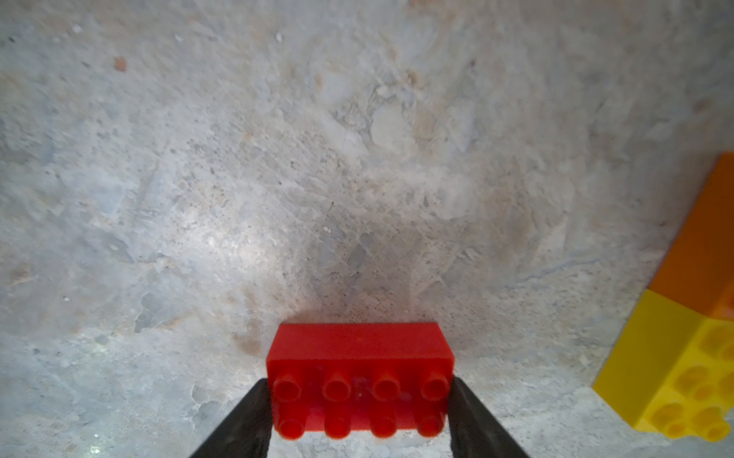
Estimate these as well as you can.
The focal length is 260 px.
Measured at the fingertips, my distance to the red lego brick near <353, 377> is 1.3 centimeters.
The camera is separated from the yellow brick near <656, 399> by 9.1 centimeters.
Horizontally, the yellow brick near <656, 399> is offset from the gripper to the right.
